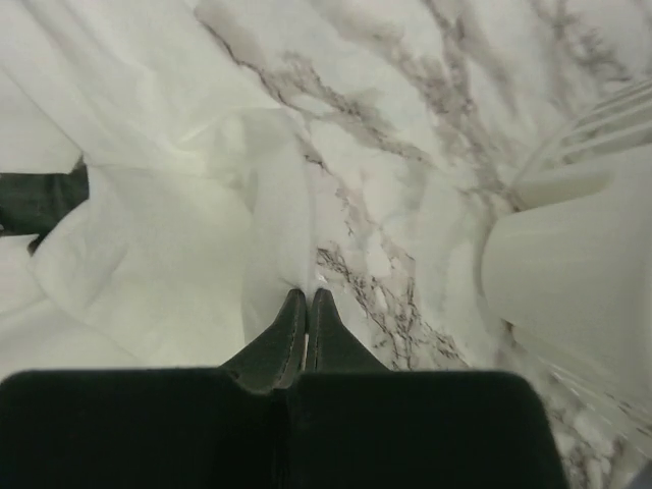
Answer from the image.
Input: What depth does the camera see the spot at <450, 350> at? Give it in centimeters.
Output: I'd say 31.3 cm.
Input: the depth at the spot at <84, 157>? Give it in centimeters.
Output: 24.0 cm, roughly.
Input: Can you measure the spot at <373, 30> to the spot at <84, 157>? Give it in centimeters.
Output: That's roughly 21.1 cm.
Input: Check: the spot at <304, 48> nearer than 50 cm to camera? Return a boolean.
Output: true
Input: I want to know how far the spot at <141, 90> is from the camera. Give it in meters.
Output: Depth: 0.247 m.
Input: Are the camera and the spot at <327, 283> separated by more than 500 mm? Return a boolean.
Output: false
